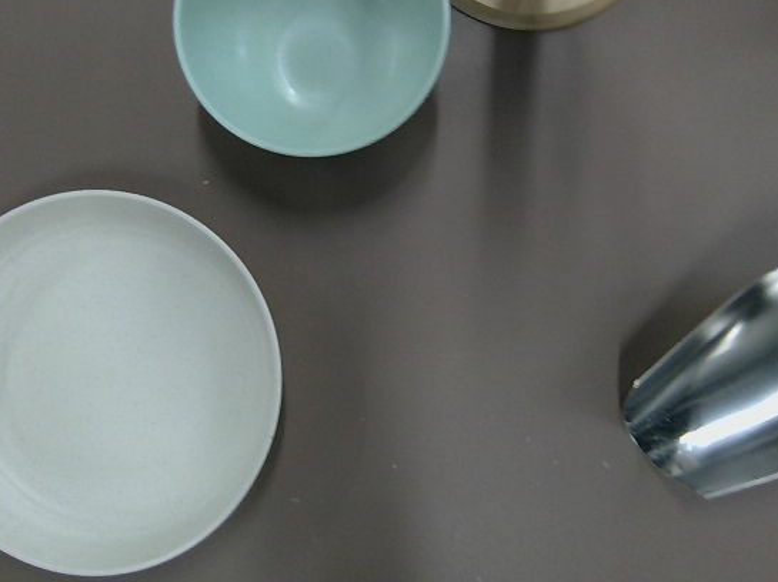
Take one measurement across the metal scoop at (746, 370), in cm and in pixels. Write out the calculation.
Physical size ≈ 9.6 cm
Edges: (729, 298), (772, 480)
Apparent size = √((772 - 729)² + (480 - 298)²) = 187 px
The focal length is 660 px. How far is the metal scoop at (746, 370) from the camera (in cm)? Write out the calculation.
Distance from the camera = focal length · physical size / apparent size = 660 · 9.6 / 187 = 33.9 cm
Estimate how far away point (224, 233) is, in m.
0.375
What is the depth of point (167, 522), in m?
0.358
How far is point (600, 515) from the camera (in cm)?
35.8
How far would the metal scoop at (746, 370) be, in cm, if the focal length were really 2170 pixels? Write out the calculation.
Distance from the camera = focal length · physical size / apparent size = 2170 · 9.6 / 187 = 111.4 cm
